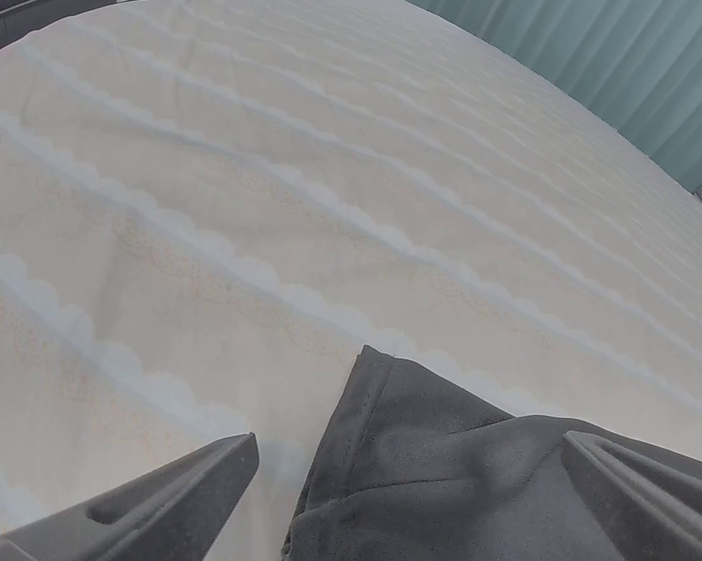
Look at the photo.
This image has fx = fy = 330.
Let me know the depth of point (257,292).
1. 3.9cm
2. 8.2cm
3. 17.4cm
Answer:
3
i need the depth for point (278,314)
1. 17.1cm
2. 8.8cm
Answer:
1
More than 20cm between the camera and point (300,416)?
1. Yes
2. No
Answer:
2
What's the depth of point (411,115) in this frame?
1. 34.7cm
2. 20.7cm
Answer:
1
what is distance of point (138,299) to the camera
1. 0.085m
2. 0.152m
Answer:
2
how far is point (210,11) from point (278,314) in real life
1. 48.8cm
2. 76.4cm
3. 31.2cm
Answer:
1
